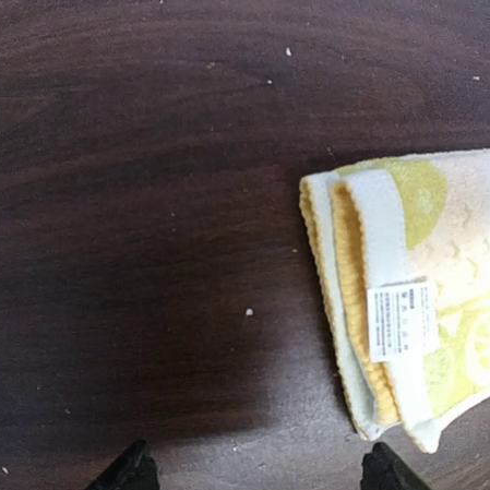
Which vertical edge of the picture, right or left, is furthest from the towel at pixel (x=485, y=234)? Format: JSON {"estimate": "left"}
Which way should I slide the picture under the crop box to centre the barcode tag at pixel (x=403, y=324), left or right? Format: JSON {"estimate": "left"}
